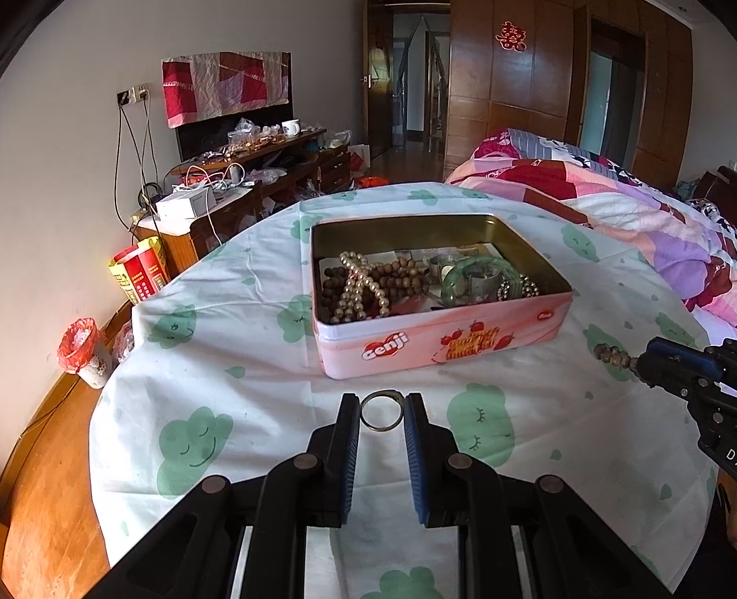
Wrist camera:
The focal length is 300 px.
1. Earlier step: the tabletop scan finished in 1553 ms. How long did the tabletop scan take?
The tabletop scan took 1553 ms.
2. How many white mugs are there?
There is one white mug.
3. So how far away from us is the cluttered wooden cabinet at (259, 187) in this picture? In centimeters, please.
128.3 centimetres
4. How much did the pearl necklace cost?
I can't tell what the pearl necklace cost from a photo.
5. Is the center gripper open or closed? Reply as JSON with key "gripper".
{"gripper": "open"}
